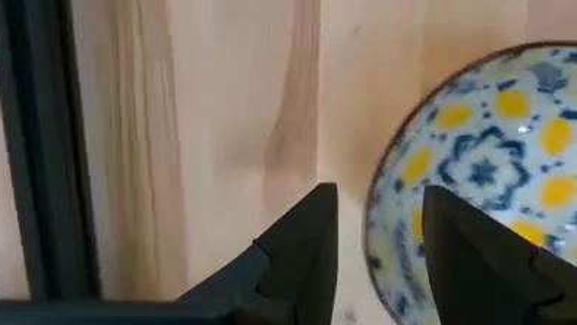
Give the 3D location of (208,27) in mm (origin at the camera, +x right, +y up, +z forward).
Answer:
(-31, 53, 188)

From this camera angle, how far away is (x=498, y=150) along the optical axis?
18.8 cm

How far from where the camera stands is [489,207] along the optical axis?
0.645ft

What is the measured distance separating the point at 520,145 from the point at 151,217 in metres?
0.16

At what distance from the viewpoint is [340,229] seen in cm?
21.6

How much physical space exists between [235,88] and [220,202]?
5.1cm

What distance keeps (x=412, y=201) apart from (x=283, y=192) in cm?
5.8

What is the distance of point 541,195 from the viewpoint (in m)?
0.19

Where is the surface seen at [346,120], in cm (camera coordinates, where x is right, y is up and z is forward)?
(2.5, 1.8, 20.0)

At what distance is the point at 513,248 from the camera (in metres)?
0.07

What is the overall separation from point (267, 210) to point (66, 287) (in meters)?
0.09

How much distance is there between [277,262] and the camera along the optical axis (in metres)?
0.07

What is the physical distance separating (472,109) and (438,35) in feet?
0.11

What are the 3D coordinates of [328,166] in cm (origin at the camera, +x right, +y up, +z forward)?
(1.8, -0.1, 20.6)

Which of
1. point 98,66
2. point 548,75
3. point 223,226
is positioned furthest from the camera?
point 223,226

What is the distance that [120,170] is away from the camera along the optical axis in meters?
0.21

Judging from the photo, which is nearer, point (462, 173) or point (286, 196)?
point (462, 173)

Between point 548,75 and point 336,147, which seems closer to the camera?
point 548,75

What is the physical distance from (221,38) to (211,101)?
0.085 ft

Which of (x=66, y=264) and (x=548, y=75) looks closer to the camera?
(x=548, y=75)

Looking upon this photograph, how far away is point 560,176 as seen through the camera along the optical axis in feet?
0.62

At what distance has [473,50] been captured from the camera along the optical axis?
0.19 m

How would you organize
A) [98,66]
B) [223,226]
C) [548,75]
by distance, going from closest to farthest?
[548,75] < [98,66] < [223,226]
